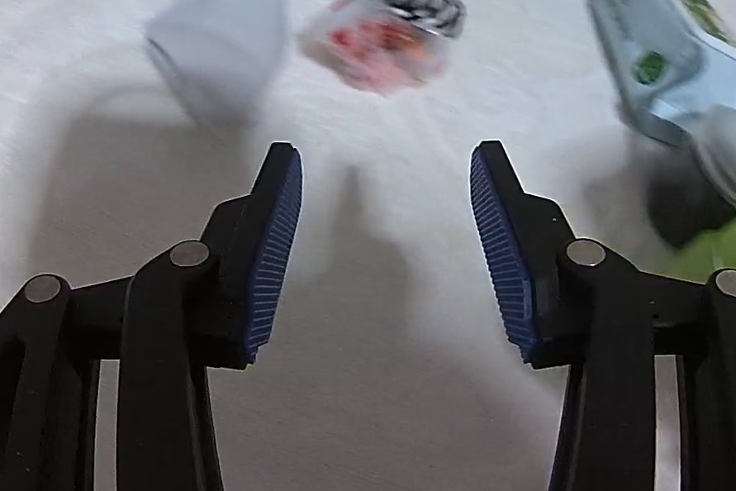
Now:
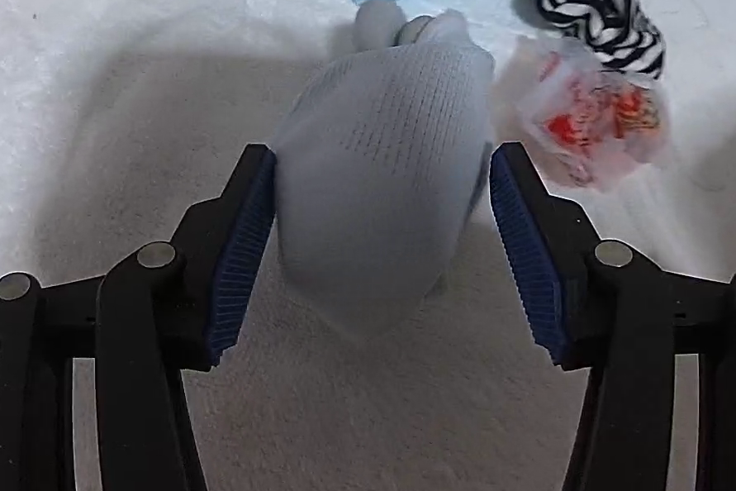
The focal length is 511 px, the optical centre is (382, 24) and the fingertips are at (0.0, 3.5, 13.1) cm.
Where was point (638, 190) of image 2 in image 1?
[414, 101]
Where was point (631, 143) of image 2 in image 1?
[400, 59]
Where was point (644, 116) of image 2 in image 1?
[409, 39]
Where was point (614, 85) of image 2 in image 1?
[391, 20]
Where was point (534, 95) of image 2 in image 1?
[328, 20]
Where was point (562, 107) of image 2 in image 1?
[346, 28]
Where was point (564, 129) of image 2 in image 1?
[345, 40]
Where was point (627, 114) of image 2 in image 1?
[396, 37]
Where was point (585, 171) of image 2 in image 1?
[359, 70]
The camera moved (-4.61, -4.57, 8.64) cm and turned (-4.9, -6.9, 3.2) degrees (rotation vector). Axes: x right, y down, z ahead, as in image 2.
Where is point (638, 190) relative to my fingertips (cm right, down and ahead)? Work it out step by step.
Same point in image 1: (414, 101)
Lens distortion: too large to triangulate
Estimated depth ≈ 16.3 cm
Right of the camera ≈ 9.4 cm
Down from the camera ≈ 6.1 cm
Offset = (right, down, depth) - fingertips = (9.4, 6.1, 16.3) - (0.0, 3.5, 13.1) = (9.4, 2.6, 3.2) cm
Between the fingers? no
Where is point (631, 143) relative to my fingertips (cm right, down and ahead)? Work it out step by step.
Same point in image 1: (400, 59)
Lens distortion: too large to triangulate
Estimated depth ≈ 15.3 cm
Right of the camera ≈ 8.3 cm
Down from the camera ≈ 4.0 cm
Offset = (right, down, depth) - fingertips = (8.3, 4.0, 15.3) - (0.0, 3.5, 13.1) = (8.3, 0.5, 2.2) cm
Between the fingers? no
